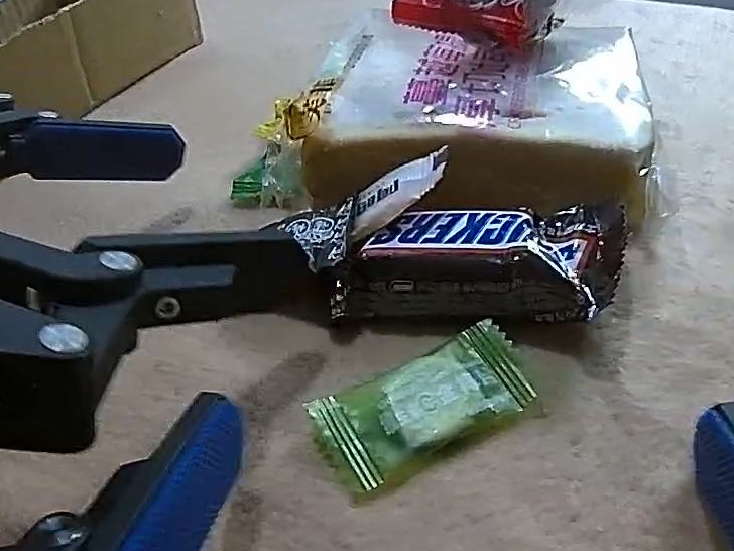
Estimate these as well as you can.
Operator: vertically in the picture, does the green candy go down or up to reach the loaf?
Robot: up
Operator: Should the loaf be moved right or left so that it lands in the horizontal middle of the photo?
Robot: left
